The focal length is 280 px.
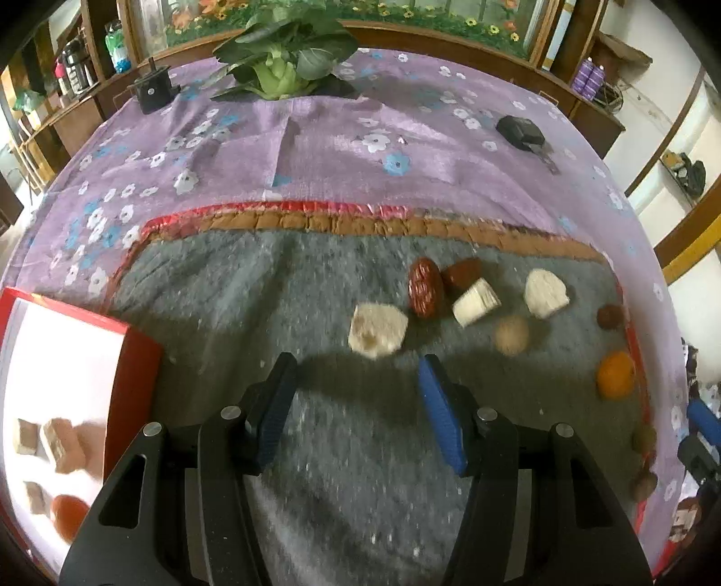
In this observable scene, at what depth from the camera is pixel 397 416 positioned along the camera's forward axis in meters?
0.119

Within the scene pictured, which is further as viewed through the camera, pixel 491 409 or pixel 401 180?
pixel 401 180

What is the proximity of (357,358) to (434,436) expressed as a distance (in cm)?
5.4

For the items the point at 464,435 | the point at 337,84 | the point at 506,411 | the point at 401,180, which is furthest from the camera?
the point at 337,84

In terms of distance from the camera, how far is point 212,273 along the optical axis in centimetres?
14.0

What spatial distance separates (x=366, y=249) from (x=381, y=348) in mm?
58

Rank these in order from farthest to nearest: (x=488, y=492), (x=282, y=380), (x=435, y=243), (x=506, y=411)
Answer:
(x=435, y=243) → (x=506, y=411) → (x=282, y=380) → (x=488, y=492)

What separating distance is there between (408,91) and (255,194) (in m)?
0.260

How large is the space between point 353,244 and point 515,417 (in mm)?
131

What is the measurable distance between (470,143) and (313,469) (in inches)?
11.60

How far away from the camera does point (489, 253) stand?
16.0 cm

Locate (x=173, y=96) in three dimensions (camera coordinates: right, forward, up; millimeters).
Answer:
(-274, 265, 295)

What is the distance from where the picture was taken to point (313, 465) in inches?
4.14

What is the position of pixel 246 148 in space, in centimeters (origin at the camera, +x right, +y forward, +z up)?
(-9.5, 20.2, 12.5)

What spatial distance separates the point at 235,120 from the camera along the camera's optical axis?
0.228 metres

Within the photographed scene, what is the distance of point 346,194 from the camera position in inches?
6.79

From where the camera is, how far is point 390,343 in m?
0.121

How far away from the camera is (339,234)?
15.5cm

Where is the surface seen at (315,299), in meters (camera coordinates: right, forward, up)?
(-0.021, 0.140, -0.003)

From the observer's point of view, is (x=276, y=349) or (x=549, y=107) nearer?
(x=276, y=349)

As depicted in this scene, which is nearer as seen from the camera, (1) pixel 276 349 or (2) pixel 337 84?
(1) pixel 276 349

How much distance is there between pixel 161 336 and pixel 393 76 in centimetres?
41.4

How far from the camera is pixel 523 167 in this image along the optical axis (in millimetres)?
227
